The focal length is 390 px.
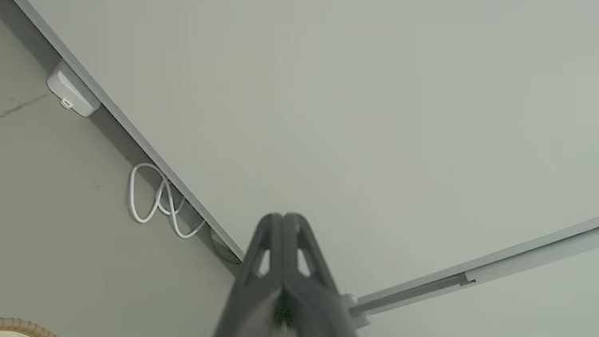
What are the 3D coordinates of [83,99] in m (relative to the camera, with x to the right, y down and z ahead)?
(-0.397, -0.127, 0.723)

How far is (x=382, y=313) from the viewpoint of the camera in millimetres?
947

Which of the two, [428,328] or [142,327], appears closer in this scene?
[142,327]

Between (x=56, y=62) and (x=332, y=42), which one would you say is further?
(x=56, y=62)

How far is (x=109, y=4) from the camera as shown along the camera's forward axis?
2.079 feet

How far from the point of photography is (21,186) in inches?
22.35

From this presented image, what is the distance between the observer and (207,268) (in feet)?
2.836

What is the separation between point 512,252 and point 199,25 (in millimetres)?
756

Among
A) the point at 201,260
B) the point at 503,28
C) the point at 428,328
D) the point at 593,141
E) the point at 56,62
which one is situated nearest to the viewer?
the point at 503,28

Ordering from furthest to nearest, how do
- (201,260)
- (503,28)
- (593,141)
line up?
(201,260) → (593,141) → (503,28)

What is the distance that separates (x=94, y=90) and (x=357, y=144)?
0.484 m

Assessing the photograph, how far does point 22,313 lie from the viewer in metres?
0.487

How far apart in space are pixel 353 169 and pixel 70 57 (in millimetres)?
540

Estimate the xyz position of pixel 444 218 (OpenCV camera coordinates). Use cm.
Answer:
(29.5, 10.3, 78.8)

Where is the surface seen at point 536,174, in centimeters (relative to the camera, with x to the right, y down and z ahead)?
(43.8, 1.2, 72.3)

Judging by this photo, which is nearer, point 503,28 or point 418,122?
point 503,28

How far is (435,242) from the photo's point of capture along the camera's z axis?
819 mm

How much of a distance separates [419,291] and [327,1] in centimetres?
65.9

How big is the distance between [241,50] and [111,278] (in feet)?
1.433

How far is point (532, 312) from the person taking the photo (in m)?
0.888

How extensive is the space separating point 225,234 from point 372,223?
31.9 cm

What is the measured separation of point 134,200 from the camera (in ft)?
2.492

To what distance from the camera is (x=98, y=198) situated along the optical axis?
68.7 cm
